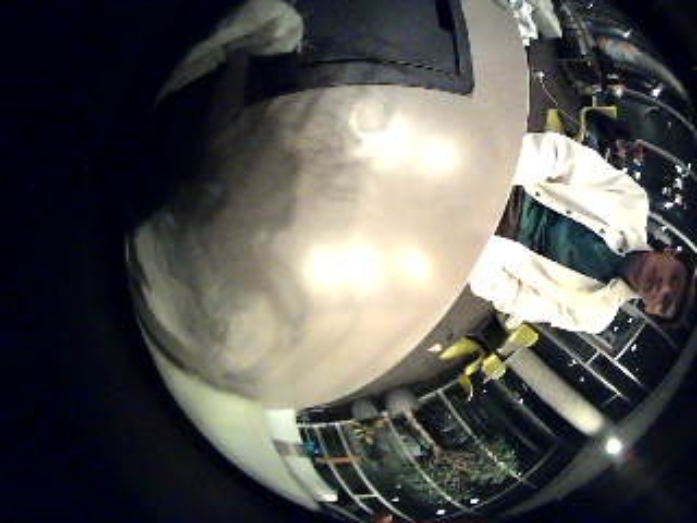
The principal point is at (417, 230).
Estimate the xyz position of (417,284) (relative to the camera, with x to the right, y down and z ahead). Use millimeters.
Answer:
(-1, 46, 136)

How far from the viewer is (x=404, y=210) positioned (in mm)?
104

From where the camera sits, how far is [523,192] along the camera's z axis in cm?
40.7

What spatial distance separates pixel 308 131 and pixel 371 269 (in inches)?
3.55

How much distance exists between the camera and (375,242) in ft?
0.337

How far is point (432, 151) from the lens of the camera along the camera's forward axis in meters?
0.098

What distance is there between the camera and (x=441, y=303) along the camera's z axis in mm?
165

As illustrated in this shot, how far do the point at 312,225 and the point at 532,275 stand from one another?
47.4 cm

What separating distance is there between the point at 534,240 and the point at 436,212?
42.6 cm

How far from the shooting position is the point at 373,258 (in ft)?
0.348

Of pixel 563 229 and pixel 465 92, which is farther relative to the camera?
pixel 563 229

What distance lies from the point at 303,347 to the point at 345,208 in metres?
0.129

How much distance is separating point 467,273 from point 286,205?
165mm

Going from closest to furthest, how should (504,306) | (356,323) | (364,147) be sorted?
(364,147)
(356,323)
(504,306)

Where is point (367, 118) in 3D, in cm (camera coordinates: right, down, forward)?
(-2.7, -5.8, 7.3)

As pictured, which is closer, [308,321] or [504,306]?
[308,321]

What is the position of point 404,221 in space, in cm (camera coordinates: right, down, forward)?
(-0.9, -0.6, 10.7)

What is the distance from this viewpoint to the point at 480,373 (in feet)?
8.126

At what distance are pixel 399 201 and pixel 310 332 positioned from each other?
0.124 m

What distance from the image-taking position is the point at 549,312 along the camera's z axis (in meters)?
0.343

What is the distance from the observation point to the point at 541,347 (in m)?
2.629

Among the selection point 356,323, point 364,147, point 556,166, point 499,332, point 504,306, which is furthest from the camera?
point 499,332

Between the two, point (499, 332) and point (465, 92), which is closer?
point (465, 92)
